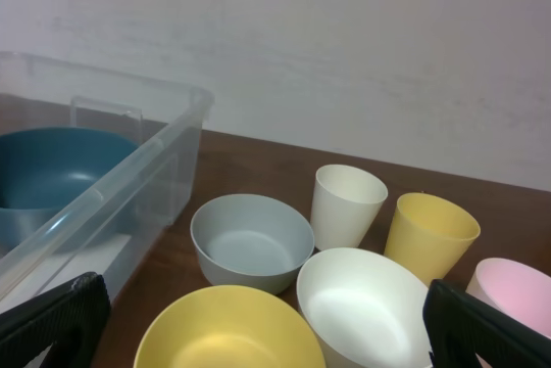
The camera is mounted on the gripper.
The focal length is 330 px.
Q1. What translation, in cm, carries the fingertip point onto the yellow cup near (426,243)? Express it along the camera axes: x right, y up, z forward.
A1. (14.9, -2.0, 20.3)

